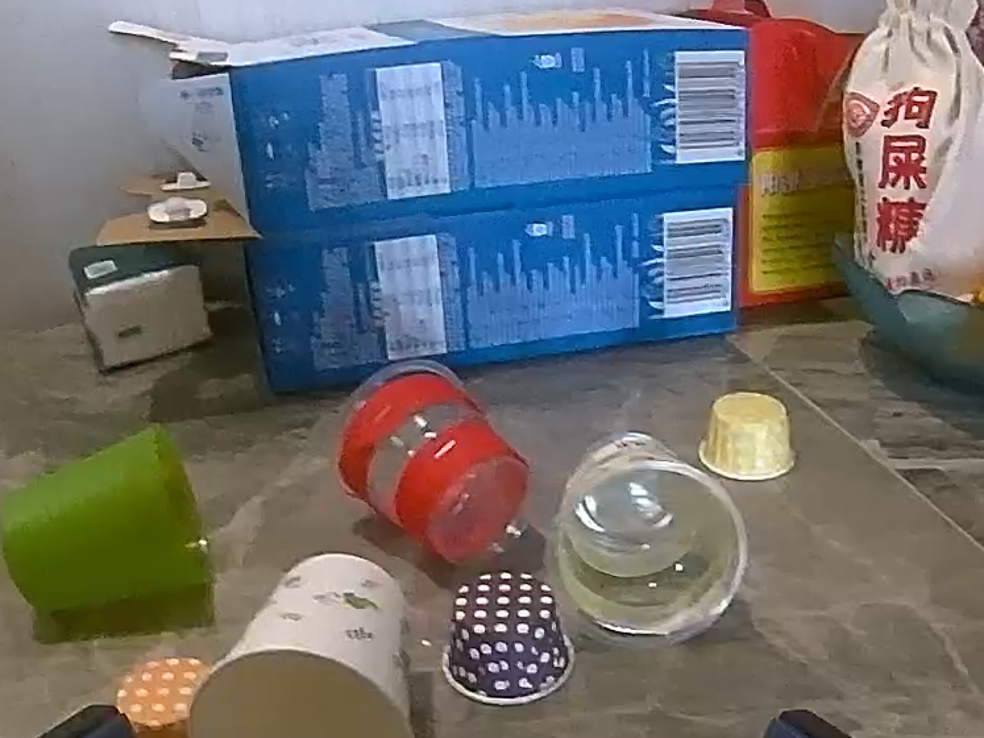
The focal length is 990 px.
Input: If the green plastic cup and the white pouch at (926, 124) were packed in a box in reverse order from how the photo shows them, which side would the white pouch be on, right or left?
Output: left
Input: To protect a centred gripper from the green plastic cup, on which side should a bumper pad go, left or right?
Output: left
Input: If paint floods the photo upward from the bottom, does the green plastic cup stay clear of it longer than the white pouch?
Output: no
